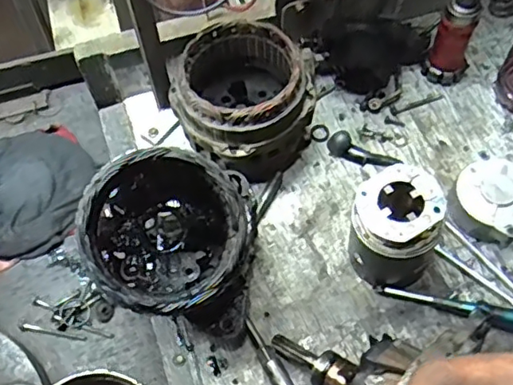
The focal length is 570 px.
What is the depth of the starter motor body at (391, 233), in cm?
52.2
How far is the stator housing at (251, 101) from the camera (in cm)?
57.9
